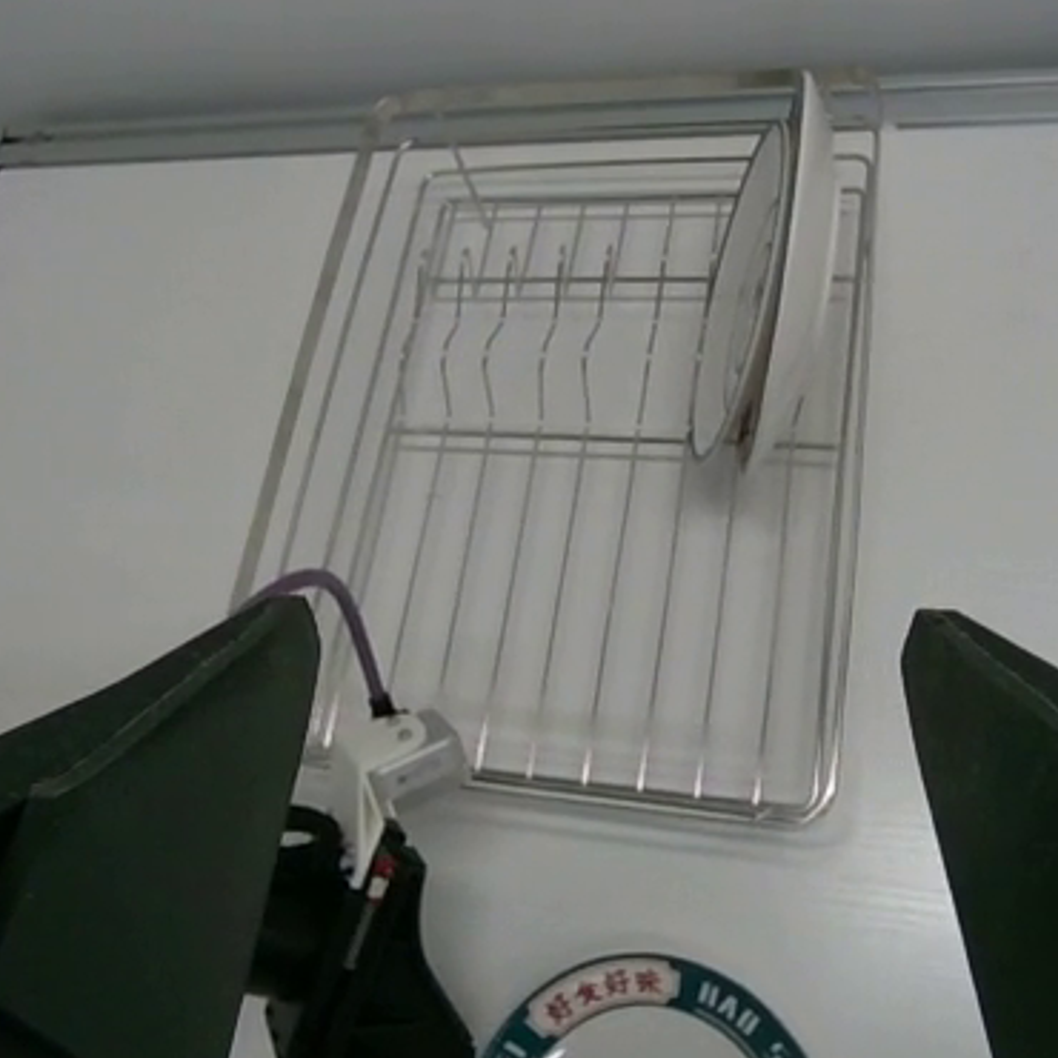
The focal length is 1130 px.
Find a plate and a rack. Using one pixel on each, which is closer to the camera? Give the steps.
Plate: at (813, 213), depth ≈ 50.5 cm
Rack: at (616, 604), depth ≈ 63.8 cm
Depths: 50.5 < 63.8
Closer: plate
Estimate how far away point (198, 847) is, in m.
0.109
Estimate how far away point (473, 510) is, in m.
0.685
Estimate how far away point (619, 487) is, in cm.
66.7
